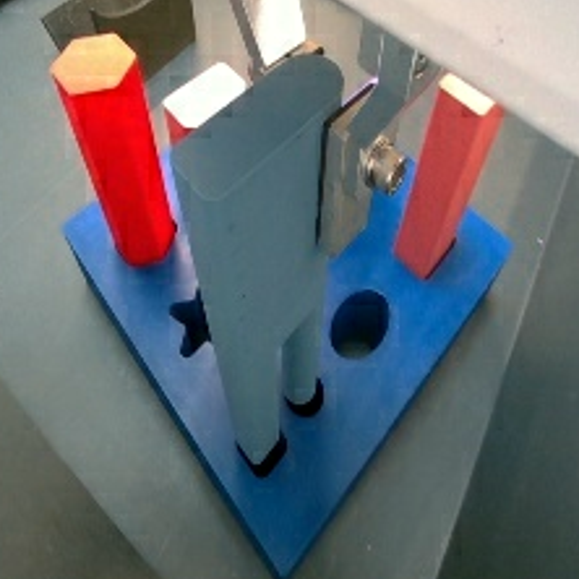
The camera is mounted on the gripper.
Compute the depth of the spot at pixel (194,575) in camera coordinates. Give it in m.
0.238 metres.
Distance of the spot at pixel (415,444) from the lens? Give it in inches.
About 10.9 inches from the camera.
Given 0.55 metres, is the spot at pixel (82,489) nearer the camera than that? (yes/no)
Yes
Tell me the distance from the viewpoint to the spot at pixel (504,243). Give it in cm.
29.1 centimetres or so.
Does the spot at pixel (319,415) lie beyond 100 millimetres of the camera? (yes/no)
Yes
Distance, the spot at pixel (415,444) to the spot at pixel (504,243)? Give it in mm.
That's roughly 125 millimetres.
